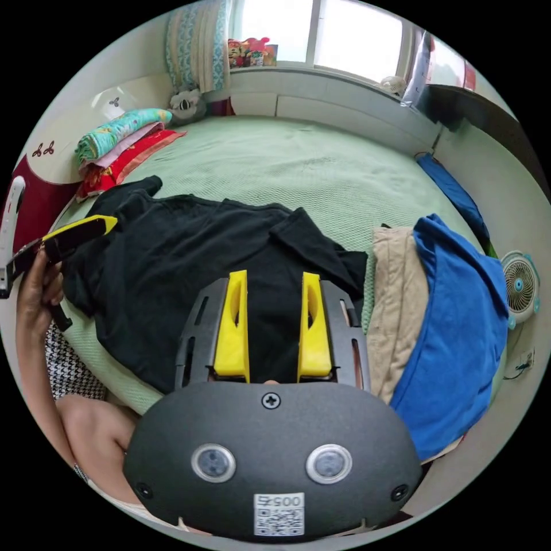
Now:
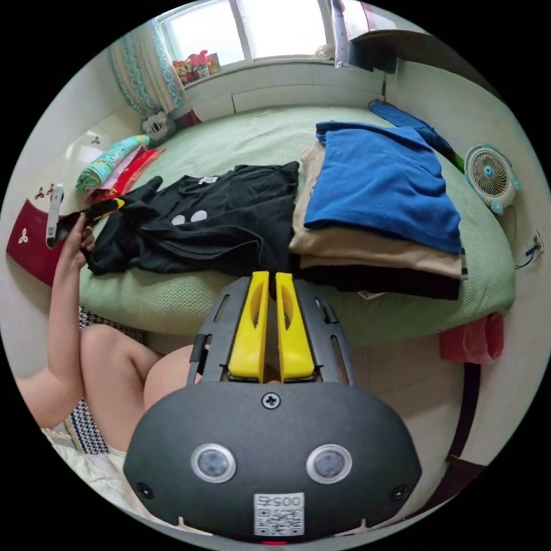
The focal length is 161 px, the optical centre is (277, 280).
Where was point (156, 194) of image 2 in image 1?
[144, 210]
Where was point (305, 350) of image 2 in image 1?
moved
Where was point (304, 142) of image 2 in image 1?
[363, 200]
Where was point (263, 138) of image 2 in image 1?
[310, 168]
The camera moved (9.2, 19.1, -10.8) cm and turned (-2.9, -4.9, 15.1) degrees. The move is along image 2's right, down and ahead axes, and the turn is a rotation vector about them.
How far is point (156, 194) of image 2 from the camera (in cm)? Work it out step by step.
Same point in image 1: (144, 210)
Lens distortion: too large to triangulate
Depth by eye: about 41.7 cm
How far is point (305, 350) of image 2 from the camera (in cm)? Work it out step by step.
Same point in image 1: it moved, so can't triangulate
Depth by eye: about 6.8 cm
